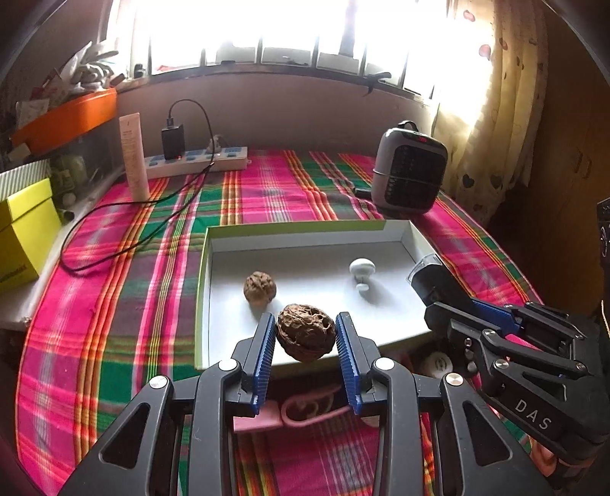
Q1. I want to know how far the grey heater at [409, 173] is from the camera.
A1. about 0.304 m

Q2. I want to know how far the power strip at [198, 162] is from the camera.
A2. about 0.378 m

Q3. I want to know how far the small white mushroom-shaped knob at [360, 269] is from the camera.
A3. about 0.223 m

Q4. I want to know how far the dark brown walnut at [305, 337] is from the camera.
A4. about 0.102 m

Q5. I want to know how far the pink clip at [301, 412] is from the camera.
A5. about 0.129 m

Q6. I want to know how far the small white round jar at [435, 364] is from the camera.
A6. about 0.155 m

